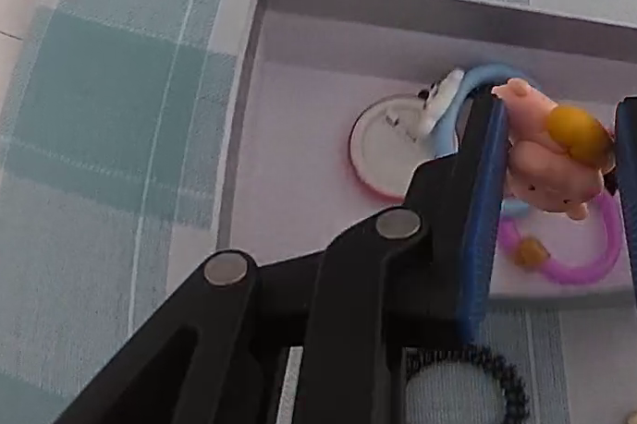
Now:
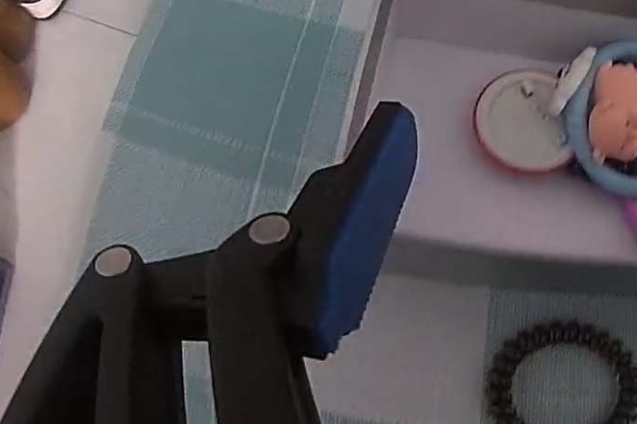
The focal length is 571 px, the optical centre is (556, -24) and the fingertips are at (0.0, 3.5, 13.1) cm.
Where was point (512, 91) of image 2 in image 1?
[381, 120]
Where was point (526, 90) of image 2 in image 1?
[392, 119]
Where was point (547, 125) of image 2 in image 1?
[417, 148]
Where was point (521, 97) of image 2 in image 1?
[389, 125]
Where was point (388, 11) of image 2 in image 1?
[257, 38]
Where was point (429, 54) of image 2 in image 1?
[299, 78]
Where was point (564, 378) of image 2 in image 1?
[451, 394]
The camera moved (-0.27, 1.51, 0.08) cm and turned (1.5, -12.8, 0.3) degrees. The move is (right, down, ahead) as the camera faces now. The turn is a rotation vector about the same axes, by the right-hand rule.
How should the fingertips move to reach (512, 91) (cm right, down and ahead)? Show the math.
Same point in image 1: (381, 120)
Lens distortion: too large to triangulate
Estimated depth ~ 20.9 cm
Right of the camera = (x - centre x) * depth / focal length = (512 - 556) * 20.9 / 571 = -1.6 cm
Down from the camera = (y - centre y) * depth / focal length = (91 - (-24)) * 20.9 / 571 = 4.2 cm
Offset = (right, down, depth) - fingertips = (-1.6, 4.2, 20.9) - (0.0, 3.5, 13.1) = (-1.6, 0.7, 7.8) cm
Between the fingers? no
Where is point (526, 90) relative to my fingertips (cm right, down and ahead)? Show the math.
Same point in image 1: (392, 119)
Lens distortion: too large to triangulate
Estimated depth ~ 20.7 cm
Right of the camera = (x - centre x) * depth / focal length = (526 - 556) * 20.7 / 571 = -1.1 cm
Down from the camera = (y - centre y) * depth / focal length = (90 - (-24)) * 20.7 / 571 = 4.1 cm
Offset = (right, down, depth) - fingertips = (-1.1, 4.1, 20.7) - (0.0, 3.5, 13.1) = (-1.1, 0.6, 7.6) cm
Between the fingers? no
